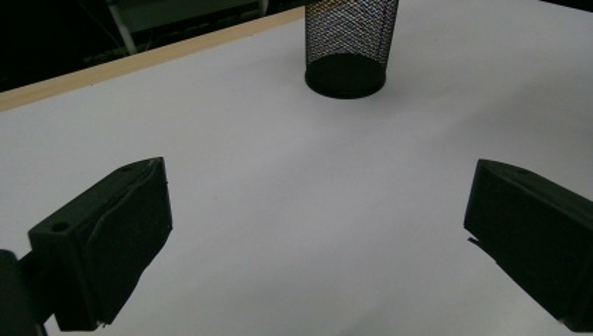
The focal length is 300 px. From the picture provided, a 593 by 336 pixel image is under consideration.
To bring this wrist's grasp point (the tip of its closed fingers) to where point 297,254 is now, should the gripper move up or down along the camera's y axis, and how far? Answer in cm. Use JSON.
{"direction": "down", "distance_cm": 4.9}

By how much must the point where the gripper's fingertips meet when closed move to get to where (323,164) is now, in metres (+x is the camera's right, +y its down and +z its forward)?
(0.011, -0.005, 0.122)

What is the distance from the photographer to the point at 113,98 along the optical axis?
31.0cm

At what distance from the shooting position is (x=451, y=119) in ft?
0.870

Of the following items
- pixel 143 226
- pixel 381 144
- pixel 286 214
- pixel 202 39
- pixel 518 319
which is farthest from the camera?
pixel 202 39

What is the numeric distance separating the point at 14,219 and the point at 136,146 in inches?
3.67

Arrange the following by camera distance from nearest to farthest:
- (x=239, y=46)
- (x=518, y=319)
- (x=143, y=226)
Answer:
(x=143, y=226) < (x=518, y=319) < (x=239, y=46)

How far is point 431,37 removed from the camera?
0.381 m

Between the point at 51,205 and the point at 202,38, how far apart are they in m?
0.293

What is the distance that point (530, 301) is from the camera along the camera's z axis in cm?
15.8

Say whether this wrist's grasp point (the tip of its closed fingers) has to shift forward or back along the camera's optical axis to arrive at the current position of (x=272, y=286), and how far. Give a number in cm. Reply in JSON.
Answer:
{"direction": "forward", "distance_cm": 5.8}

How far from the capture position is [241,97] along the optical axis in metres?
0.302

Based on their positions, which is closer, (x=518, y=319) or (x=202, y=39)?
(x=518, y=319)

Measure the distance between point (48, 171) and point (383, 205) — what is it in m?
0.260

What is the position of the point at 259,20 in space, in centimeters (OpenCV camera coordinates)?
(-5.5, -22.0, 45.0)

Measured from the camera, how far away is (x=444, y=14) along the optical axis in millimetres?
429

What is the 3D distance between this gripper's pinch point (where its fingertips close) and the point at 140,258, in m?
0.064

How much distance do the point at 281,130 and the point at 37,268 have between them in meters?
0.216

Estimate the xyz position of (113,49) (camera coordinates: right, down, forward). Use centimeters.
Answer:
(-98.0, -63.7, 161.6)

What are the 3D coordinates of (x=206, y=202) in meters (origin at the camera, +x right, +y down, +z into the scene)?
(-0.063, 0.024, 0.213)

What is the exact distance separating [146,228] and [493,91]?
0.327 meters

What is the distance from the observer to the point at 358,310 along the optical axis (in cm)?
15.9

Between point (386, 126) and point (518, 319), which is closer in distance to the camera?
point (518, 319)

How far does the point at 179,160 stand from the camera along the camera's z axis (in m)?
0.243

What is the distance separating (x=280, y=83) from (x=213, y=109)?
0.076m

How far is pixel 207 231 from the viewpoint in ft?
0.642

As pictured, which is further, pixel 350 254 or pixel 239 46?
pixel 239 46
